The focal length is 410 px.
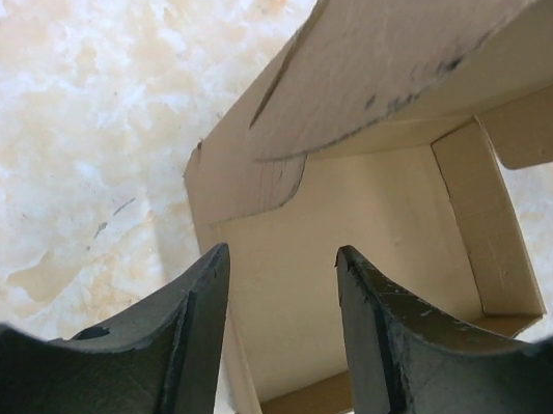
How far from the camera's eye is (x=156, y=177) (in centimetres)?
30.9

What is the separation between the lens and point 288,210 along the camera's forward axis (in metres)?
0.339

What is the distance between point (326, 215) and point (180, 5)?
0.731 feet

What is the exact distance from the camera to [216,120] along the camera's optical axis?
338 millimetres

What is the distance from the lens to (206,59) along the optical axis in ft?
1.143

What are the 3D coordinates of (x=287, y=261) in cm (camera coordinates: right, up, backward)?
(0.9, -4.4, -32.8)

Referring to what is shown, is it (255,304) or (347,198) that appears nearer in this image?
(255,304)

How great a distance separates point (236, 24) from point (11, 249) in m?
0.258

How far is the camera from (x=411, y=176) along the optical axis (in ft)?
1.294

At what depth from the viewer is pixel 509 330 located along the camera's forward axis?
33.3cm

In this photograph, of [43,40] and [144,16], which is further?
[144,16]

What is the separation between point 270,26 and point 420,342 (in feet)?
1.218

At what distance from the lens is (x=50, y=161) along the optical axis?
0.287 metres

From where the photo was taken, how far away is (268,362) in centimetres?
30.3

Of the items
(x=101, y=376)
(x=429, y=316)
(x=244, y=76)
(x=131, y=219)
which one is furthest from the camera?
(x=244, y=76)

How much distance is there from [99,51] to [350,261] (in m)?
0.286

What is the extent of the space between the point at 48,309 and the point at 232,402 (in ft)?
0.459

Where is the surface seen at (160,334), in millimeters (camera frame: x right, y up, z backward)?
(-21, -23, -73)

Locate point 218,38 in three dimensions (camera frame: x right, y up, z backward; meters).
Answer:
(-0.051, 0.149, -0.357)

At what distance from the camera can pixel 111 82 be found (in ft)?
1.034

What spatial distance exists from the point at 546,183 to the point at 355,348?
18.19 inches

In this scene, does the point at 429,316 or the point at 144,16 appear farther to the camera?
the point at 144,16

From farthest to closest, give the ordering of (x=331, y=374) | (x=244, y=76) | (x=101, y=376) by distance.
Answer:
(x=244, y=76) → (x=331, y=374) → (x=101, y=376)
